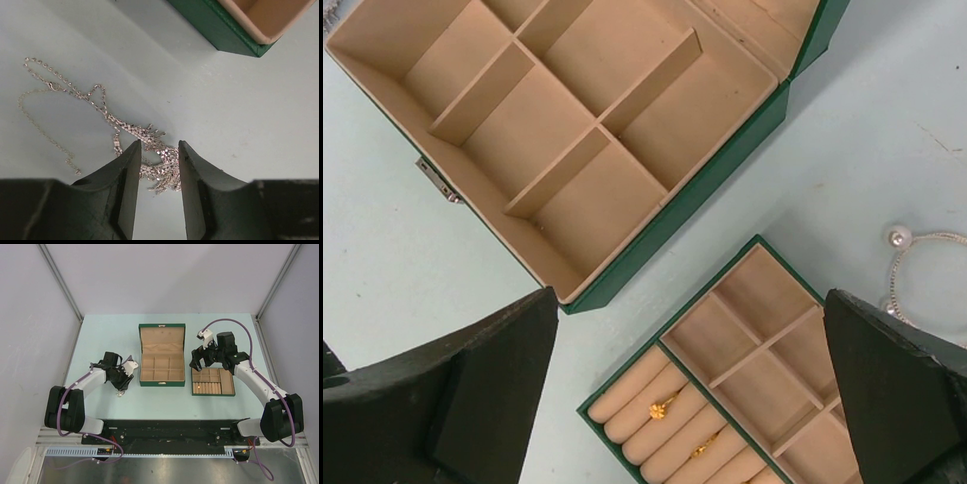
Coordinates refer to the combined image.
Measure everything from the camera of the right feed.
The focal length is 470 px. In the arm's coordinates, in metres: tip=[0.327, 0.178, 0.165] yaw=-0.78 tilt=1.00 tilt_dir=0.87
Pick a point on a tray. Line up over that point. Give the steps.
Tray: pixel (619, 384)
Where the gripper would land: (723, 297)
Error right in the picture ≈ -0.065 m
Error up in the picture ≈ -0.053 m
Picture right, in the arm's axes = (cos(yaw), sin(yaw)) = (cos(-0.78), sin(-0.78)) = (0.711, -0.703)
Picture up, in the arm's axes = (-sin(yaw), cos(yaw)) = (0.703, 0.711)
Move = error right · picture right + error up · picture up = -0.065 · (0.711, -0.703) + (-0.053) · (0.703, 0.711) = (-0.083, 0.008) m
Target = tip + move = (0.327, 0.178) + (-0.083, 0.008) = (0.244, 0.186) m
Length of the move = √((-0.083)² + 0.008²) = 0.083 m
Already lined up (within 0.02 m)? 0.083 ≥ 0.02, so no
